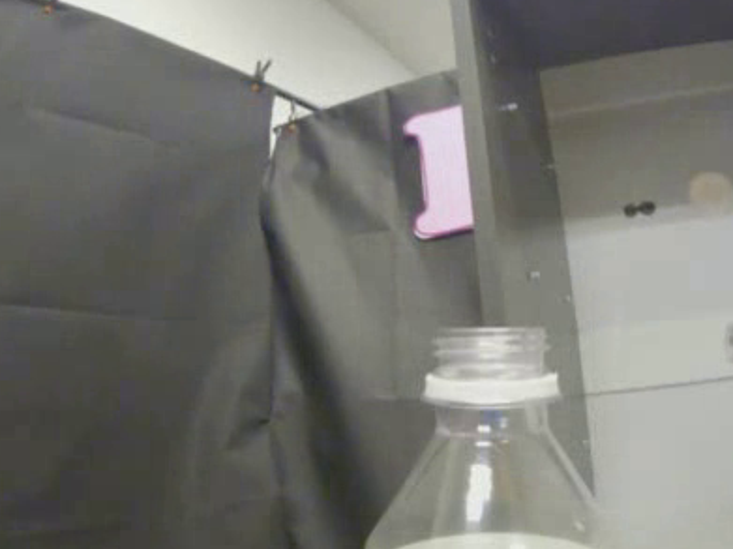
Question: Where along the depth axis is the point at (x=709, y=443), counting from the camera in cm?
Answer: around 55.4 centimetres

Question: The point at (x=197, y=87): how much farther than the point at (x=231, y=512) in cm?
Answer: around 39.8 centimetres

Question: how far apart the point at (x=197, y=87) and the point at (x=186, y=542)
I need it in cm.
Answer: around 123.7 centimetres

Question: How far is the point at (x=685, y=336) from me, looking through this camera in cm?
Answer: around 59.3 centimetres

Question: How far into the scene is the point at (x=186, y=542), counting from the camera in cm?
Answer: around 100.9 centimetres

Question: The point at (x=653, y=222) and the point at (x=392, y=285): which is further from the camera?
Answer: the point at (x=392, y=285)

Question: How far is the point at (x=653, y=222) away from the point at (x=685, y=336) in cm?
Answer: around 15.7 centimetres

